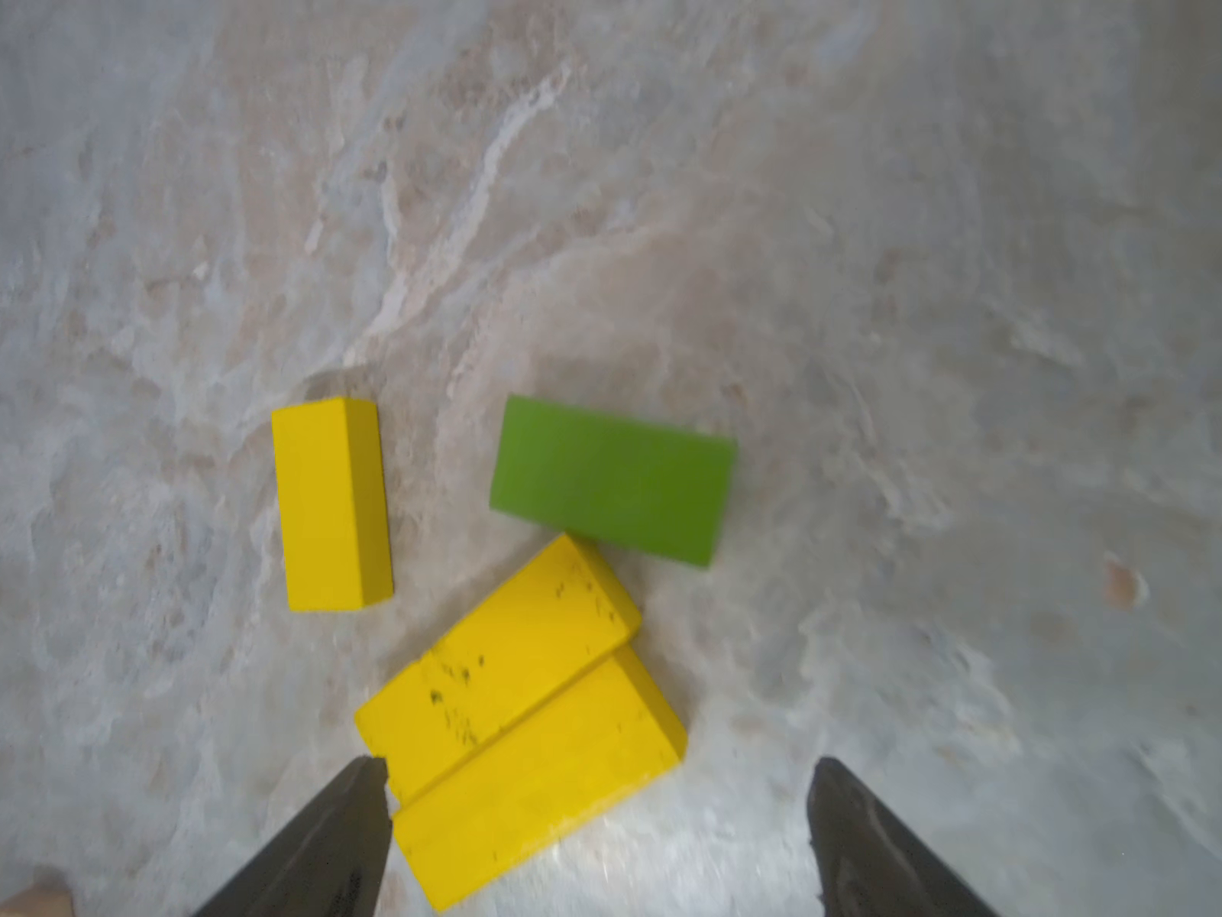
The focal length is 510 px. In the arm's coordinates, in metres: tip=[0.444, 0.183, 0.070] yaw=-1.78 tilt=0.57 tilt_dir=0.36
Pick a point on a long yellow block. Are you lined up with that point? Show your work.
Long yellow block: pixel (601, 740)
Where the gripper would land: (644, 700)
Gap right in the picture ≈ -0.011 m
Gap up in the picture ≈ -0.011 m
Picture right, in the arm's axes = (cos(yaw), sin(yaw)) = (cos(-1.78), sin(-1.78)) = (-0.208, -0.978)
Picture up, in the arm's axes = (-sin(yaw), cos(yaw)) = (0.978, -0.208)
Move = gap right · picture right + gap up · picture up = -0.011 · (-0.208, -0.978) + (-0.011) · (0.978, -0.208) = (-0.008, 0.013) m
Target = tip + move = (0.444, 0.183) + (-0.008, 0.013) = (0.436, 0.196) m
Distance to move = √((-0.008)² + 0.013²) = 0.015 m
Lined up (within 0.02 m)? 0.015 < 0.02, so yes
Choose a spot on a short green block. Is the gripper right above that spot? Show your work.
Short green block: pixel (626, 482)
Where the gripper would land: (644, 700)
Gap right in the picture ≈ -0.005 m
Gap up in the picture ≈ 0.052 m
Picture right, in the arm's axes = (cos(yaw), sin(yaw)) = (cos(-1.78), sin(-1.78)) = (-0.208, -0.978)
Picture up, in the arm's axes = (-sin(yaw), cos(yaw)) = (0.978, -0.208)
Move = gap right · picture right + gap up · picture up = -0.005 · (-0.208, -0.978) + 0.052 · (0.978, -0.208) = (0.052, -0.006) m
Target = tip + move = (0.444, 0.183) + (0.052, -0.006) = (0.496, 0.177) m
Distance to move = √(0.052² + (-0.006)²) = 0.052 m
Lined up (within 0.02 m)? 0.052 ≥ 0.02, so no
